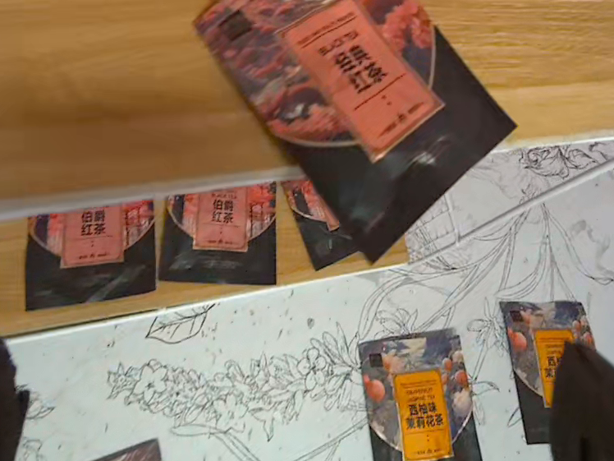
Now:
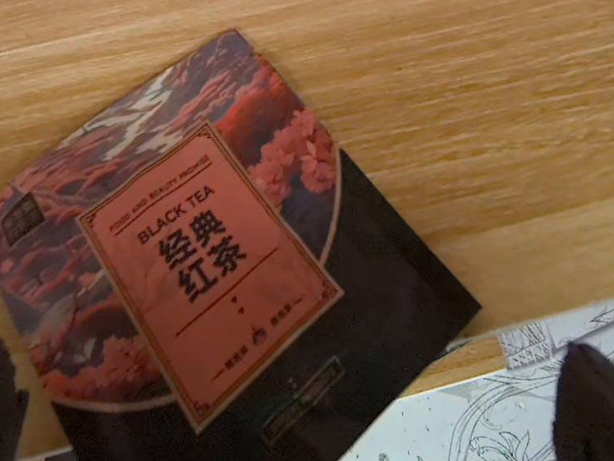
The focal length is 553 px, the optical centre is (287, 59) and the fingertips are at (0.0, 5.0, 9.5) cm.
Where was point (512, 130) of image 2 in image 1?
[530, 36]
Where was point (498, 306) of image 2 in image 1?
[525, 128]
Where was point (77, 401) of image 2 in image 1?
[293, 138]
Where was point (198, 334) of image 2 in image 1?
[366, 111]
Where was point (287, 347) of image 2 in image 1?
[419, 126]
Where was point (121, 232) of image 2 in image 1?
[306, 46]
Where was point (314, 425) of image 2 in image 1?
[432, 172]
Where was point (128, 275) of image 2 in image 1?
[317, 72]
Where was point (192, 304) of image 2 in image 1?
[359, 95]
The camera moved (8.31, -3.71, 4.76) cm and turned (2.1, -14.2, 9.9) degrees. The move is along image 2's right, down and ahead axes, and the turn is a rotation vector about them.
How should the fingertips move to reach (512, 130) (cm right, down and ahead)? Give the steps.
Same point in image 1: (530, 36)
Lens distortion: small
With the camera's turn undone = (530, 36) rotated by (-2.1, 14.2, -9.9) degrees = (709, -7)
Shift in x = 709 - 512 = 197 px
Pixels from centre = 709 - 287 = 422 px
Depth = (focal length * move right - pixels from centre * move ahead) / shift = (553 * 8.31 - 422 * 4.76) / 197 = (4595.43 - 2008.72) / 197 = 2586.71 / 197 = 13.1 cm
Right of the camera = (x - centre x) * depth / focal length = (512 - 287) * 13.1 / 553 = 5.3 cm
Down from the camera = (y - centre y) * depth / focal length = (130 - 59) * 13.1 / 553 = 1.7 cm
From the fingertips = (right, down, depth) - fingertips = (5.3, 1.7, 13.1) - (0.0, 5.0, 9.5) = (5.3, -3.3, 3.6) cm
Is that point where the fingertips would close? no
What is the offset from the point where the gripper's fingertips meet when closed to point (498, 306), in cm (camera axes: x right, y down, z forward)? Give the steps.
Same point in image 1: (525, 128)
Lens distortion: small
With the camera's turn undone = (525, 128) rotated by (-2.1, 14.2, -9.9) degrees = (724, 99)
Shift in x = 724 - 498 = 226 px
Pixels from centre = 724 - 287 = 437 px
Depth = (focal length * move right - pixels from centre * move ahead) / shift = (553 * 8.31 - 437 * 4.76) / 226 = (4595.43 - 2080.12) / 226 = 2515.31 / 226 = 11.1 cm
Right of the camera ≈ 4.3 cm
Down from the camera ≈ 4.7 cm
From the fingertips = (right, down, depth) - fingertips = (4.3, 4.7, 11.1) - (0.0, 5.0, 9.5) = (4.3, -0.3, 1.6) cm
Is that point where the fingertips would close? no
